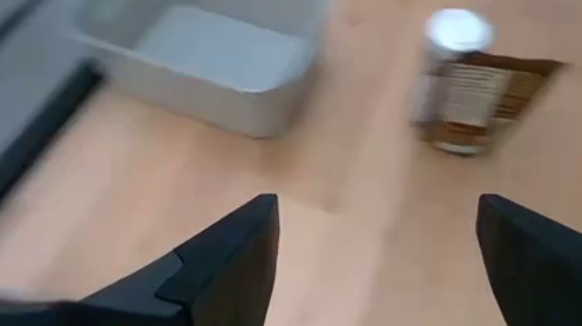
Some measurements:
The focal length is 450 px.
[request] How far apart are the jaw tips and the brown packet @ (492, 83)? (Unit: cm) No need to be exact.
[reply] My estimate: 25 cm.
